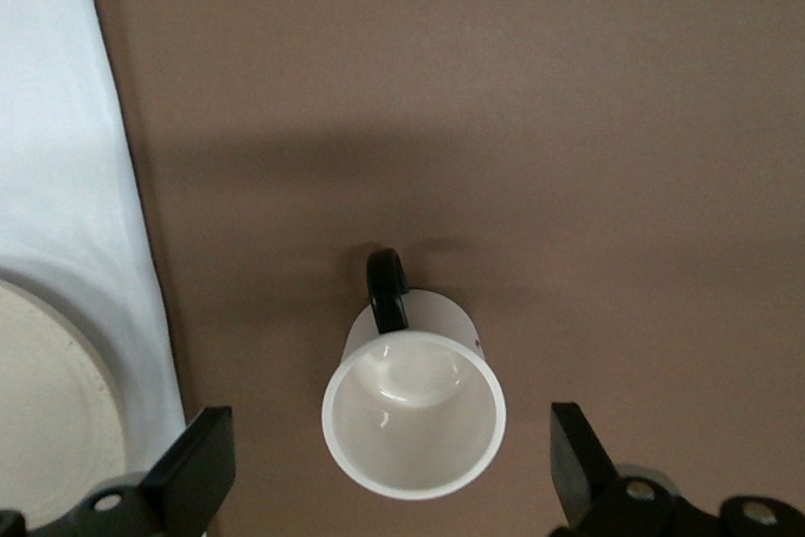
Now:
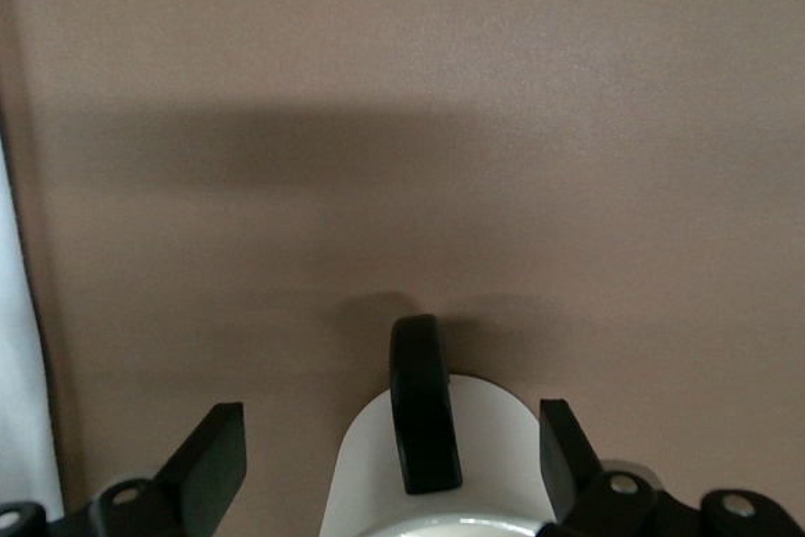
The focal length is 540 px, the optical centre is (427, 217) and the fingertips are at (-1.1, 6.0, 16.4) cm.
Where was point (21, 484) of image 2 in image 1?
[156, 379]
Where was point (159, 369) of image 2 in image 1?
[231, 304]
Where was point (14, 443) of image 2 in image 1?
[151, 353]
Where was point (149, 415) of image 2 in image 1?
[227, 335]
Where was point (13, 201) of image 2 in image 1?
[141, 205]
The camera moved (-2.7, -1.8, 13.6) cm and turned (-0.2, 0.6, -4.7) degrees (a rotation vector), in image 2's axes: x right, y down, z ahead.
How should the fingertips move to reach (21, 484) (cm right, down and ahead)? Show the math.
Same point in image 1: (156, 379)
Lens distortion: small
With the camera's turn undone = (156, 379) rotated by (0.2, -0.6, 4.7) degrees = (137, 355)
Shift in y = 355 - 484 = -129 px
Pixels from centre = 355 - 217 = 138 px
Depth = (focal length · move down - pixels from centre · move ahead) / shift = (540 · (-1.8) - 138 · 13.6) / (-129) = (-972 - 1876.8) / (-129) = -2848.8 / (-129) = 22.1 cm
Right of the camera ≈ -16.8 cm
Down from the camera ≈ 11.1 cm
Offset = (right, down, depth) - fingertips = (-16.8, 11.1, 22.1) - (-1.1, 6.0, 16.4) = (-15.7, 5.1, 5.7) cm
Between the fingers? no
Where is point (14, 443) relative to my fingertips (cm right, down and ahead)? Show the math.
Same point in image 1: (151, 353)
Lens distortion: small
With the camera's turn undone = (151, 353) rotated by (0.2, -0.6, 4.7) degrees = (134, 328)
Shift in x = 134 - 14 = 120 px
Pixels from centre = 134 - 427 = -293 px
Depth = (focal length · move right - pixels from centre · move ahead) / shift = (540 · (-2.7) - (-293) · 13.6) / 120 = (-1458 - (-3984.8)) / 120 = 2526.8 / 120 = 21.1 cm
Right of the camera ≈ -16.4 cm
Down from the camera ≈ 8.9 cm
Offset = (right, down, depth) - fingertips = (-16.4, 8.9, 21.1) - (-1.1, 6.0, 16.4) = (-15.3, 2.9, 4.7) cm
Between the fingers? no
